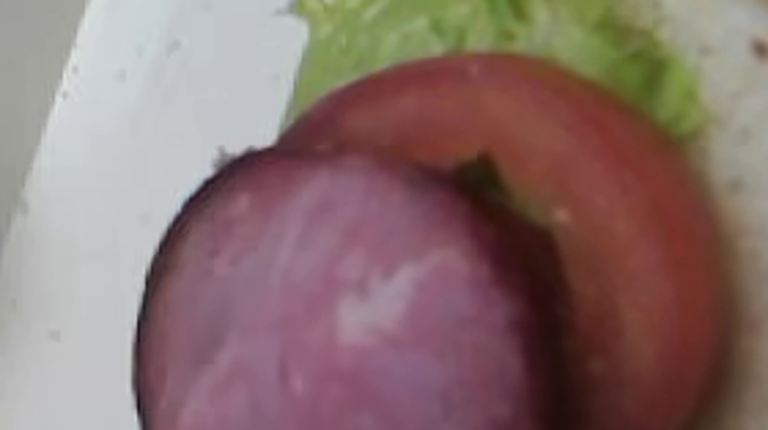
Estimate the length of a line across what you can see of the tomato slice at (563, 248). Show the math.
Physical size: about 4.9 cm
Edge pixels: (416, 64), (695, 413)
Size in the image = sqrt((695 - 416)^2 + (413 - 64)^2) = 447 px
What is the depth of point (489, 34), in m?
0.159
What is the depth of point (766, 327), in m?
0.137
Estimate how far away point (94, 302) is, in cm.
24.5
